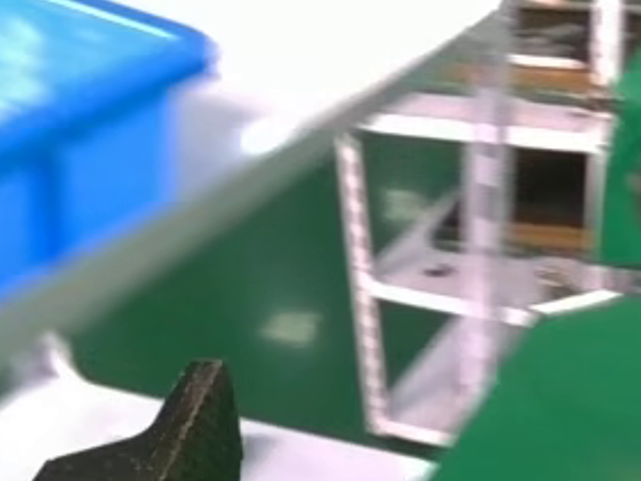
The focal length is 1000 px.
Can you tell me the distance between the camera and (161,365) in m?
2.691

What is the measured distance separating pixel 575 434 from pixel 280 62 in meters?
0.356

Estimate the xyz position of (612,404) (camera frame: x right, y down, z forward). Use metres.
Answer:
(0.223, 0.125, 0.732)

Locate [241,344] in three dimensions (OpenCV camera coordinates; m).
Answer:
(-0.204, 0.286, 2.755)

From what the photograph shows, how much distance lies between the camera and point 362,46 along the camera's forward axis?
0.552 meters

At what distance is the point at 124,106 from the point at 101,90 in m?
0.012

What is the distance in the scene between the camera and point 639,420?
70.8 centimetres

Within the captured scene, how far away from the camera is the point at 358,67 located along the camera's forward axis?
53.3 centimetres

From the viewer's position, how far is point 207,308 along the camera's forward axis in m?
2.945

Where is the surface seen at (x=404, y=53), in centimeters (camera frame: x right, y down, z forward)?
(4.8, -10.2, 55.5)

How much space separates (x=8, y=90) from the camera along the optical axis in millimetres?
423

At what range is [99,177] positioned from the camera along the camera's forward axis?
35.5 cm

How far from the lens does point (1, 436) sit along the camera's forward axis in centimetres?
101.2

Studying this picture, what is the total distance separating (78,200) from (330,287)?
266.6 cm

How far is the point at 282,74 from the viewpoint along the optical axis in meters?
0.511
